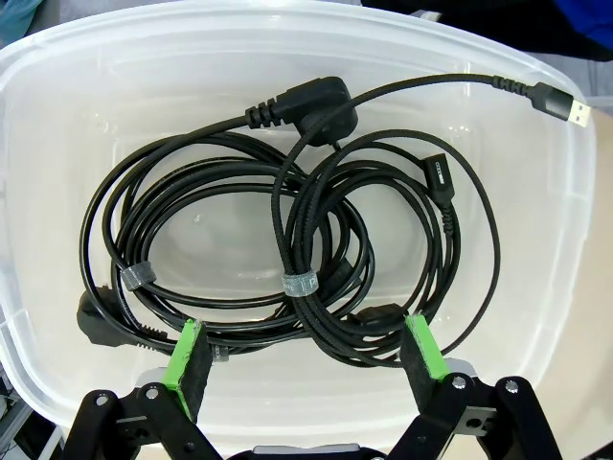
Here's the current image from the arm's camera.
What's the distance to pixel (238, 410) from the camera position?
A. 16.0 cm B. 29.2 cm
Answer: B. 29.2 cm
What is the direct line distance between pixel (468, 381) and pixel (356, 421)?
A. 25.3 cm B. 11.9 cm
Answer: A. 25.3 cm
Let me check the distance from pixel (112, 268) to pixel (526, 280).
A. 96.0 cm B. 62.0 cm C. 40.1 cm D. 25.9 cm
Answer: D. 25.9 cm
